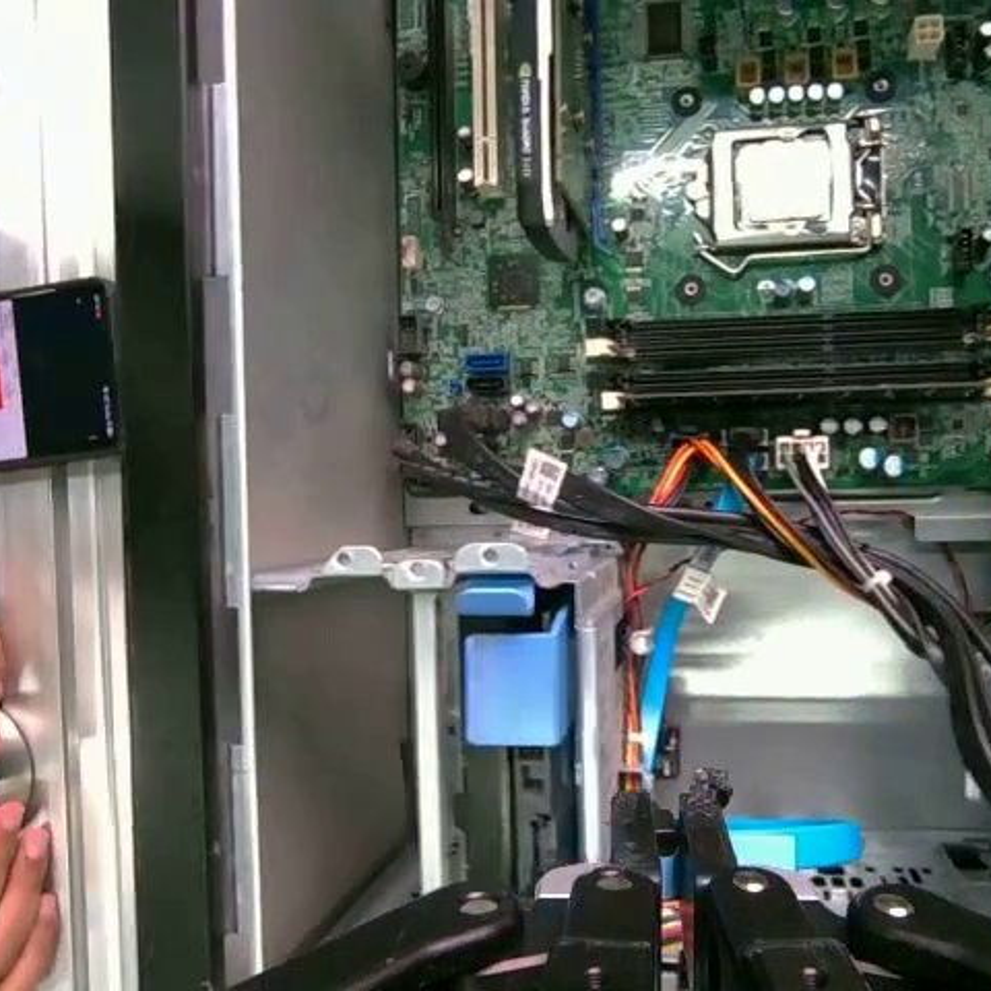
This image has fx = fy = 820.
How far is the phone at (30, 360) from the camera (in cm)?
37.0
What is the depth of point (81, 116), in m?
0.37
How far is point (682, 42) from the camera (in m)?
0.32
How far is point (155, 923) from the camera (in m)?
0.18
